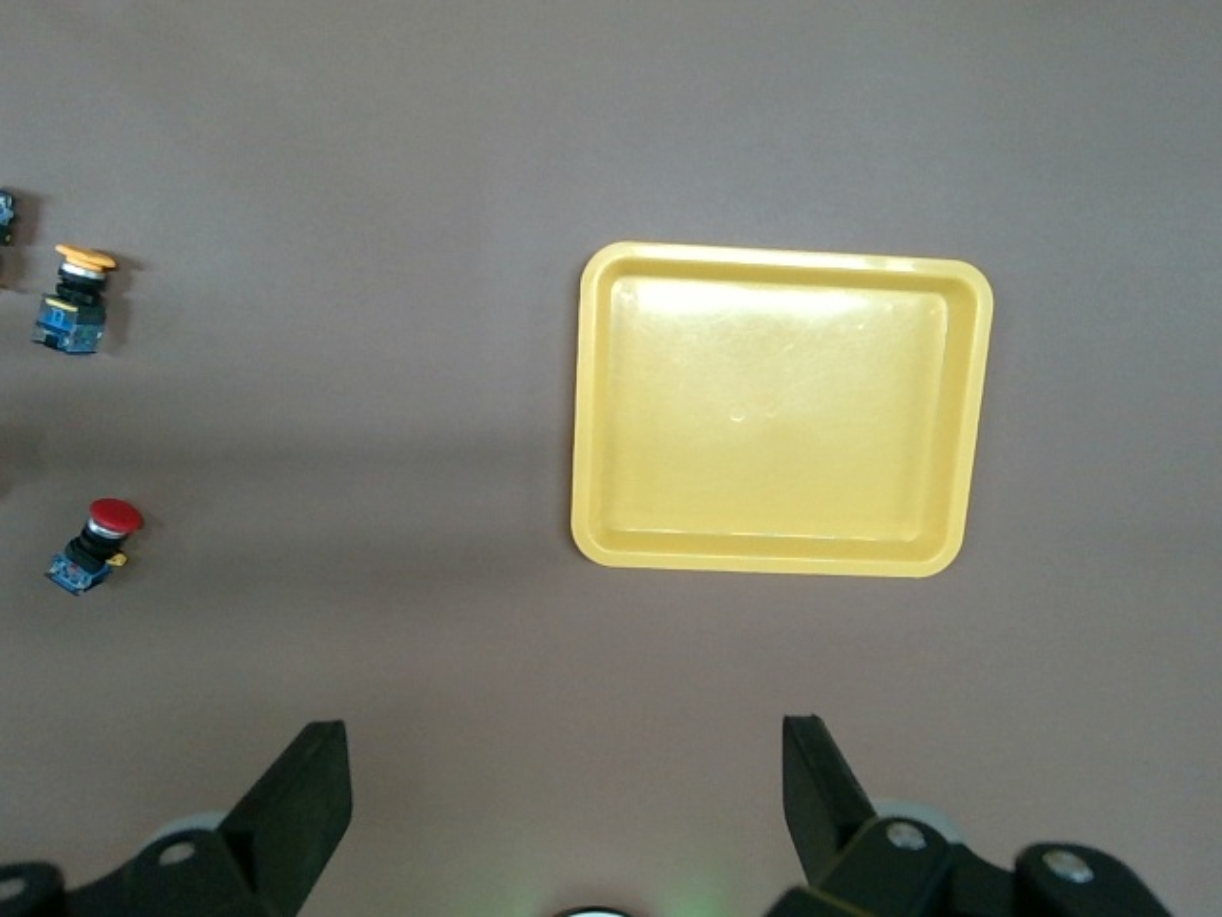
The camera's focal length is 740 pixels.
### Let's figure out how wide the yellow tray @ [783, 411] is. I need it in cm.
approximately 33.1 centimetres

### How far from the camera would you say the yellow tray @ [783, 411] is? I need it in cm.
approximately 62.7 centimetres

